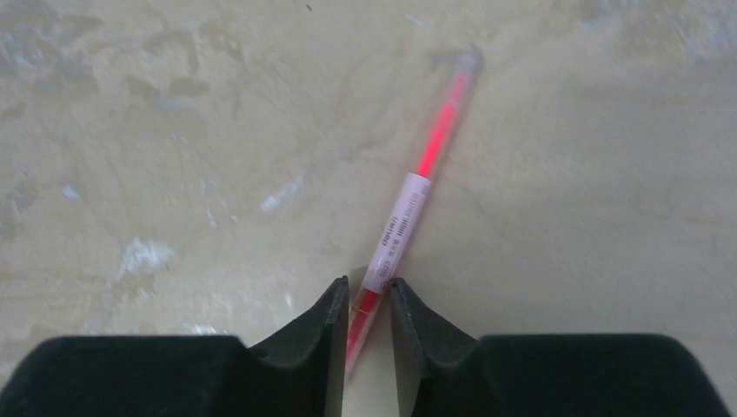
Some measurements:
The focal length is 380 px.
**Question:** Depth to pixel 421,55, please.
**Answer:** I'd estimate 158 mm.

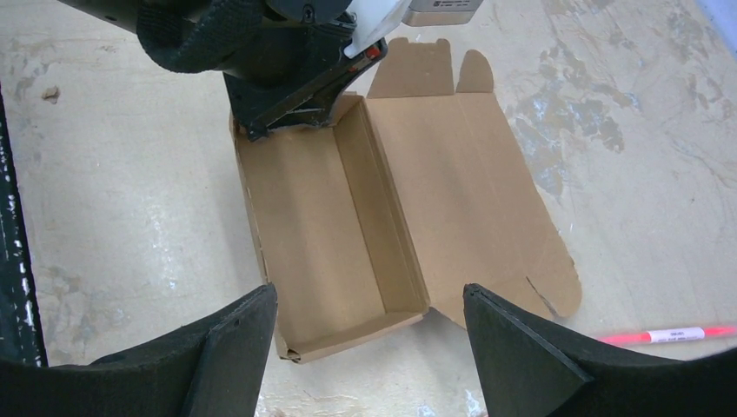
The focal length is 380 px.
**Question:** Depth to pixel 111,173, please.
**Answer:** I'd estimate 316 mm.

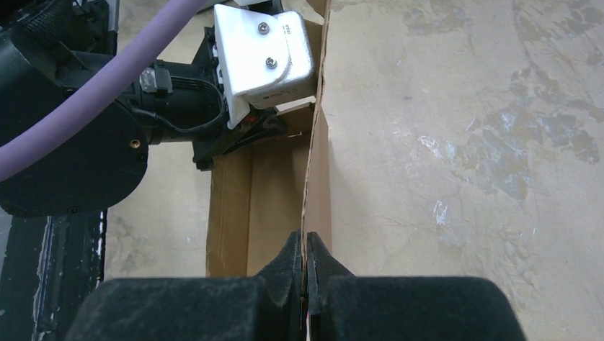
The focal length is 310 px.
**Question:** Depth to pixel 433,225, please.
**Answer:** I'd estimate 300 mm.

